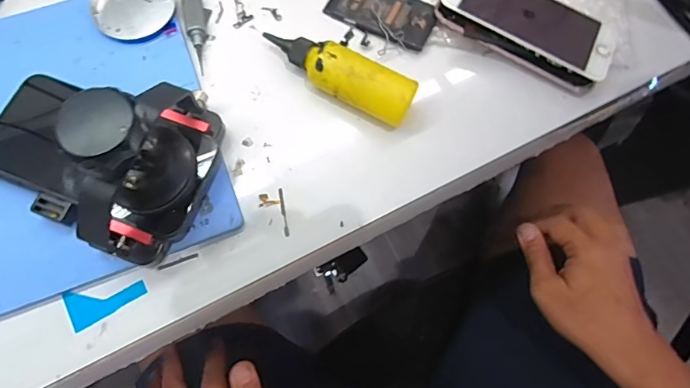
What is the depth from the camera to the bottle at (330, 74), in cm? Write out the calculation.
Edge pixels: (262, 34), (409, 108)
True size parallel to the image plane ≈ 12.2 cm
Size in the image = sqrt((409 - 262)^2 + (108 - 34)^2) = 165 px
Focal length ≈ 460 px
Depth = focal length * true size / size in the image = 460 * 12.2 / 165 = 34.0 cm
